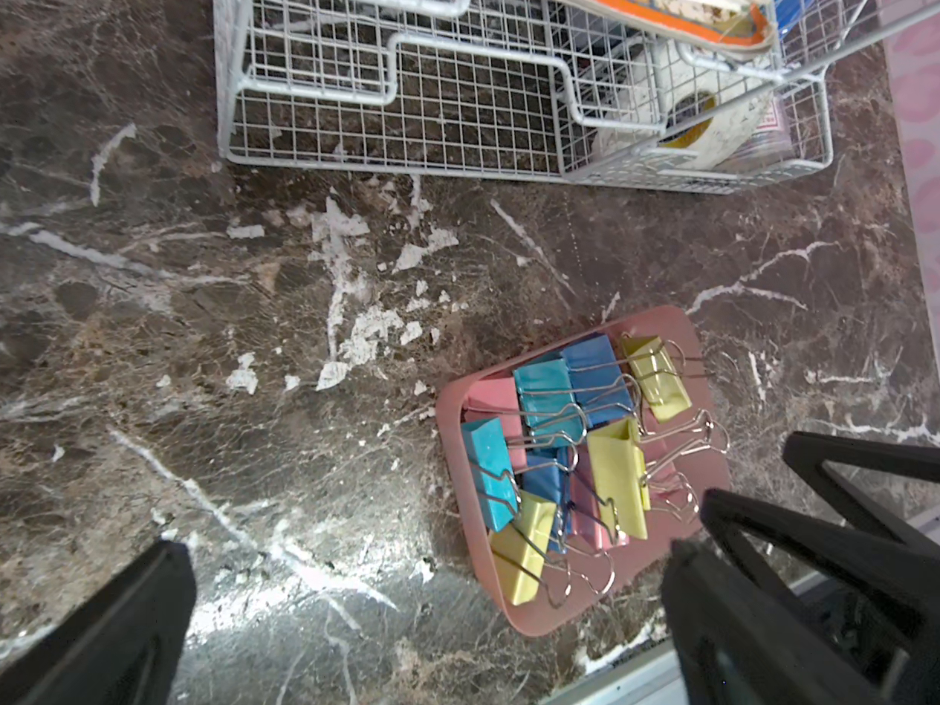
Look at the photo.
Q1. What distance along the pointing axis separates the jaws from the pink case seen at (663, 322), in centimetres? Digits only.
A1. 25

Q2. The pink case seen at (663, 322), left or right of the fingertips, and how much, in centimetres? Digits only. Use signs: + is right.
A2. 17

